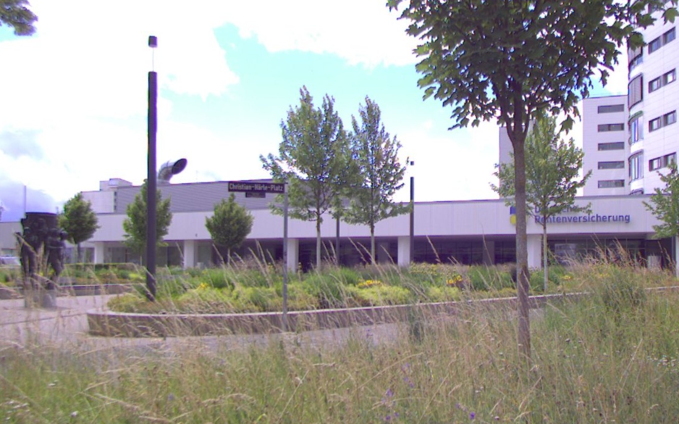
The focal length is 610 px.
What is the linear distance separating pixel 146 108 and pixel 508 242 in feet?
148

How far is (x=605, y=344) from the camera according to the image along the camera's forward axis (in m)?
7.12

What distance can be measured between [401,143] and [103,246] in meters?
43.2

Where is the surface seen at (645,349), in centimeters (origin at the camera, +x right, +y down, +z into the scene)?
(357, 154, 673)

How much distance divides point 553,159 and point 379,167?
6.42 meters

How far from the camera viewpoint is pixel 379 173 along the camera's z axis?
2377 centimetres

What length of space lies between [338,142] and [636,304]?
13122 mm

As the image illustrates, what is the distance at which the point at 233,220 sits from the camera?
1682 inches

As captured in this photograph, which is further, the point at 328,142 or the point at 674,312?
the point at 328,142

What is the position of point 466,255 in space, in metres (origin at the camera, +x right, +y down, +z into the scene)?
(13.58, 4.46, 64.26)

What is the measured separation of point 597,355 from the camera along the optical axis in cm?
668

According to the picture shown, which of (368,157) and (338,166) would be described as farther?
(368,157)

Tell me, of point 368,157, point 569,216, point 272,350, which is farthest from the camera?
point 569,216

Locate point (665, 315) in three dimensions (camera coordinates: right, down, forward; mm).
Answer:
(4152, 1252, 7350)

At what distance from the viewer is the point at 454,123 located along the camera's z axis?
20.3ft

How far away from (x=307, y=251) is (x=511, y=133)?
196ft

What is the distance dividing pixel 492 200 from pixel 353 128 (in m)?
22.3

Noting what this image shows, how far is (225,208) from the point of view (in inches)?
1696

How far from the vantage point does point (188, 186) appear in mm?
65144

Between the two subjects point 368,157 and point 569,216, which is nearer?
point 368,157

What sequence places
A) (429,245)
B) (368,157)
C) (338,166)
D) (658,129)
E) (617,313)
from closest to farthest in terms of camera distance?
(617,313), (338,166), (368,157), (658,129), (429,245)

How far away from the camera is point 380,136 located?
74.6 ft

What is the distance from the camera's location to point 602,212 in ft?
130
